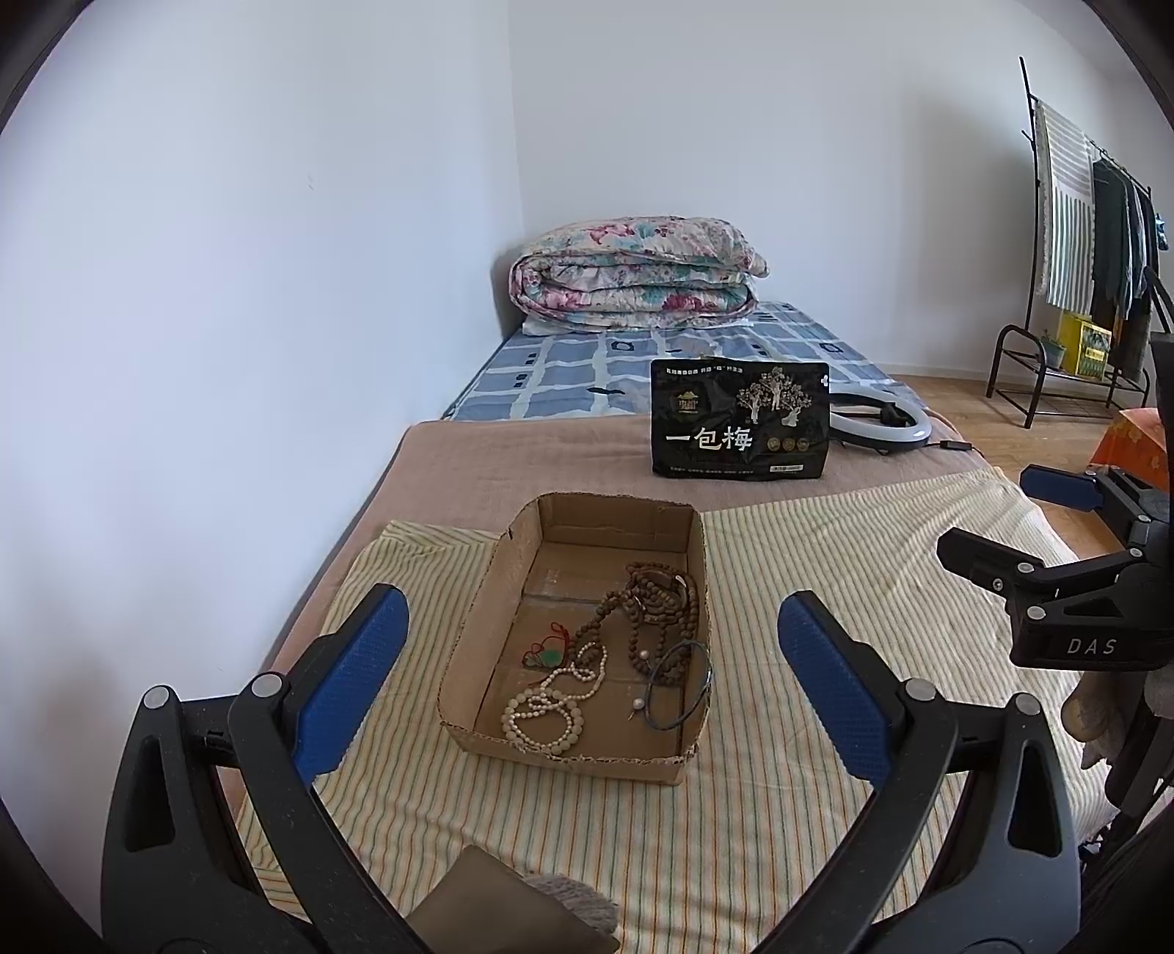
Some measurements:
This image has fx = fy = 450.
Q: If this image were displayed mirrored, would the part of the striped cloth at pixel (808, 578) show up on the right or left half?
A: left
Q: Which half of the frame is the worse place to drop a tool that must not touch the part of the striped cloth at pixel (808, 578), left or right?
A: right
